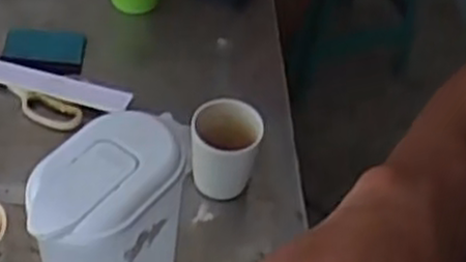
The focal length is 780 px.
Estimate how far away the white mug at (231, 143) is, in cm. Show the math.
Edge pixels: (226, 97), (226, 200)
Real span: about 10.8 cm
Span in pixels = 200 - 97 = 103 px
Distance from the camera = focal length * real span / span in pixels = 780 * 10.8 / 103 = 81.8 cm
